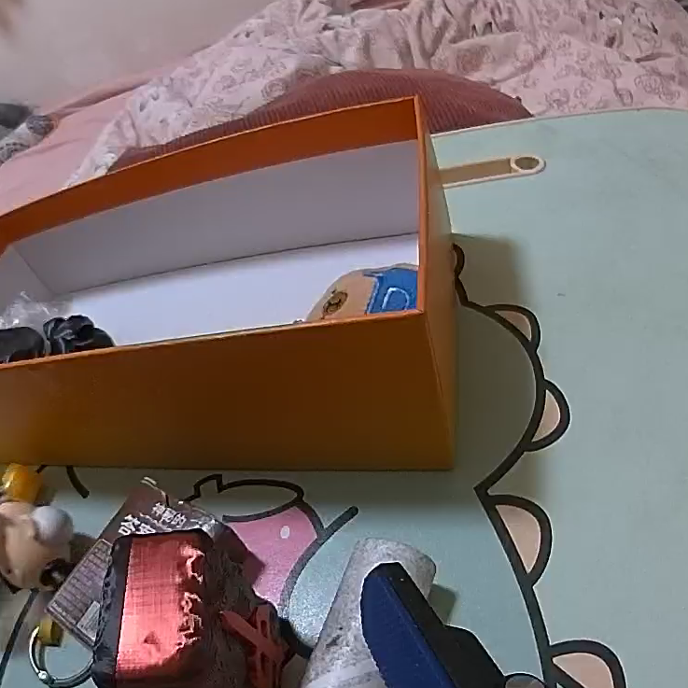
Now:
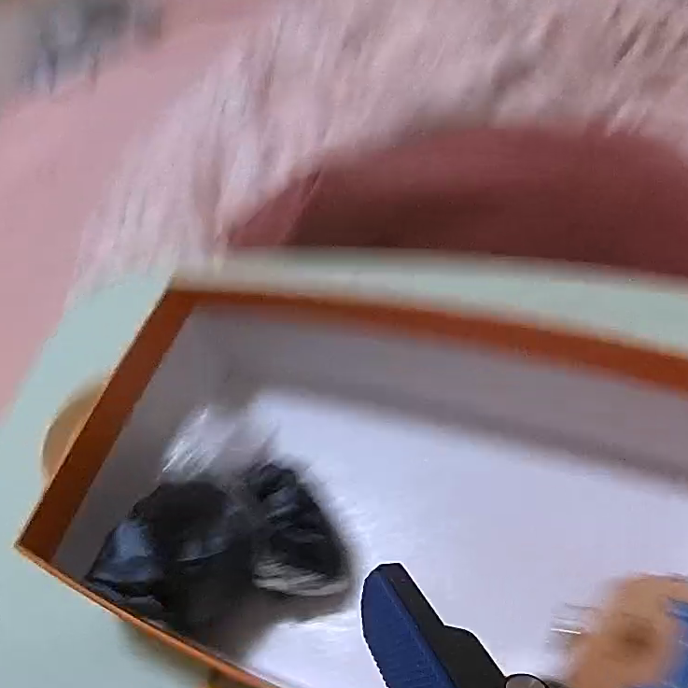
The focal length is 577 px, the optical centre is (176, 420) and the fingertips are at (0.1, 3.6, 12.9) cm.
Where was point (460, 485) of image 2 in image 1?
[211, 295]
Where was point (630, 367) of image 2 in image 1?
[315, 144]
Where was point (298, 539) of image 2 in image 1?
[77, 343]
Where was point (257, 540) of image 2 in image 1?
[46, 348]
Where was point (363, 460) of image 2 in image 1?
[140, 307]
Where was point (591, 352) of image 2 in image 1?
[285, 141]
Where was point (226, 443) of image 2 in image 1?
[36, 312]
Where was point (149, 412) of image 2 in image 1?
out of view
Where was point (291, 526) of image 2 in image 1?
[75, 337]
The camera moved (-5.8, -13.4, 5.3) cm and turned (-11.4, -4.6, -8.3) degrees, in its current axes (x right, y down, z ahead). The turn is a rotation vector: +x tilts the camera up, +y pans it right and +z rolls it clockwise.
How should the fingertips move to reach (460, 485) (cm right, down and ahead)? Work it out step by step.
Same point in image 1: (211, 295)
Lens distortion: significant, but it mostly cancels in the depth
Without the rotation = (211, 295) rotated by (11.4, 4.6, 8.3) degrees = (290, 177)
Shift in y = 177 − 485 = -308 px
Pixels from centre = 177 − 420 = -243 px
Depth = (focal length × move down − pixels from centre × move ahead) / shift = (577 × (-13.4) − (-243) × 5.3) / (-308) = (-7731.8 − (-1287.9)) / (-308) = -6443.9 / (-308) = 20.9 cm
Right of the camera ≈ 11.3 cm
Down from the camera ≈ 2.6 cm
From the fingertips = (right, down, depth) − fingertips = (11.3, 2.6, 20.9) − (0.1, 3.6, 12.9) = (11.2, -1.0, 8.0) cm
Between the fingers? no
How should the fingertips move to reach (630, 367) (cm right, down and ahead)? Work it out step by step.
Same point in image 1: (315, 144)
Lens distortion: too large to triangulate
Depth ≈ 14.0 cm
Right of the camera ≈ 14.4 cm
Down from the camera ≈ -1.7 cm
From the fingertips = (right, down, depth) − fingertips = (14.4, -1.7, 14.0) − (0.1, 3.6, 12.9) = (14.3, -5.3, 1.1) cm
Between the fingers? no
